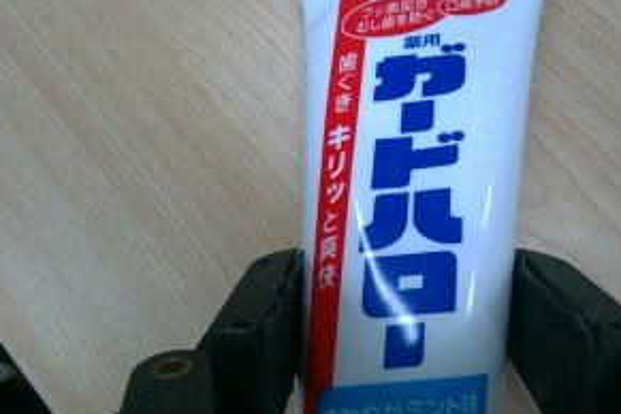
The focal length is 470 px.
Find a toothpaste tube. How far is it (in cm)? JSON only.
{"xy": [421, 62], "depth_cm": 10.3}
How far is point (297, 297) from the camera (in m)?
0.09
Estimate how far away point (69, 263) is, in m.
0.13
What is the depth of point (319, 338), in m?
0.08
